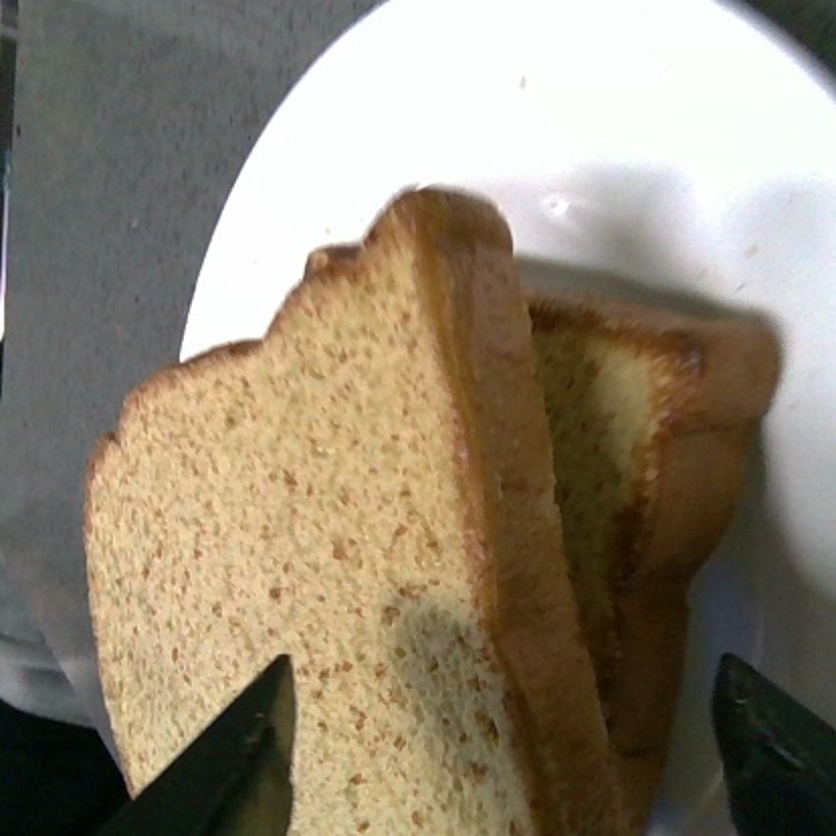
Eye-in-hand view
In the image from the wrist camera, what shift lines the gripper up on the plate near [661, 146]? (Unit: cm)
=> 3 centimeters to the right and 6 centimeters up.
How much more forward travel do the fingers need to be level with the plate near [661, 146]? (Unit: cm)
=> 5 centimeters.
